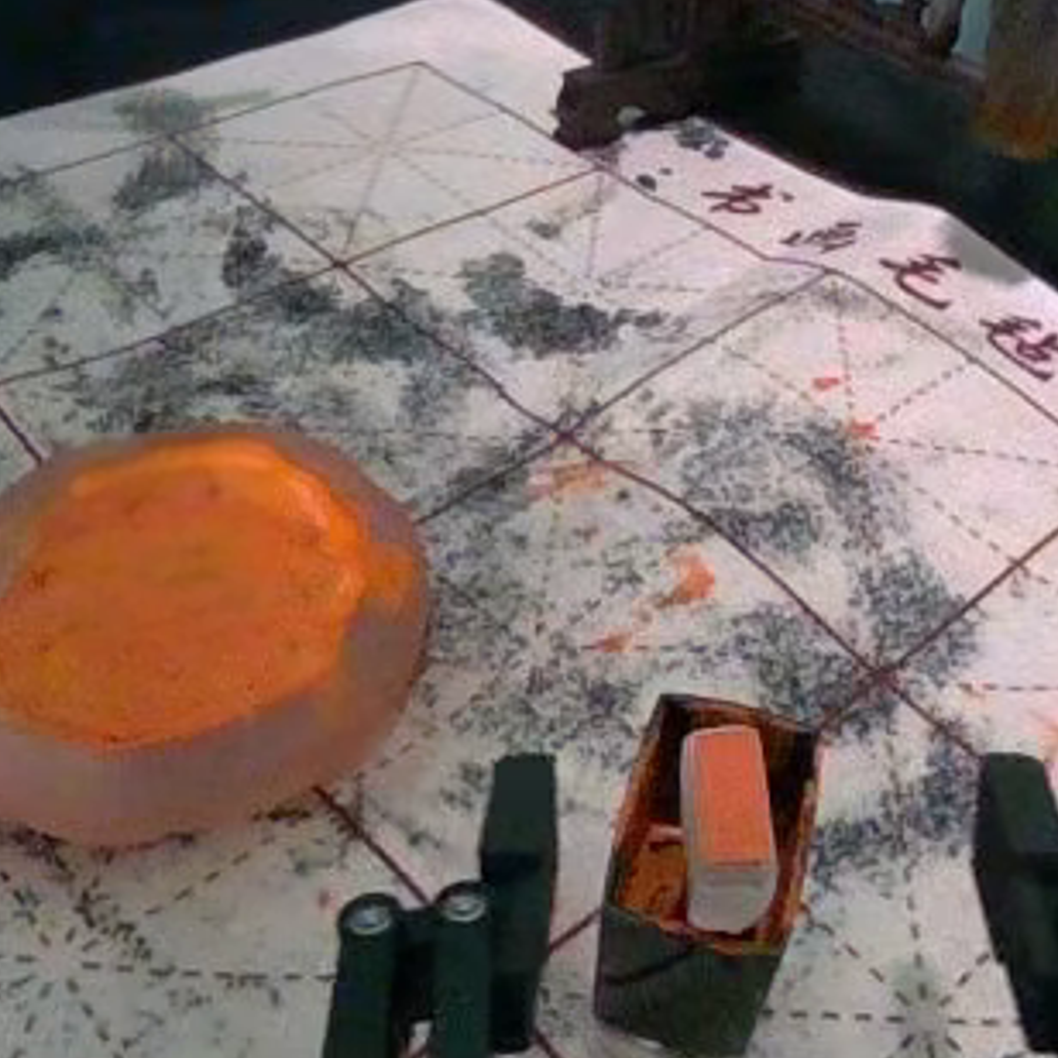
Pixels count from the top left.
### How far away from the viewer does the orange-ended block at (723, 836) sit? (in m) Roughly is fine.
Roughly 0.17 m.

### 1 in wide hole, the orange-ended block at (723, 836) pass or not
Yes.

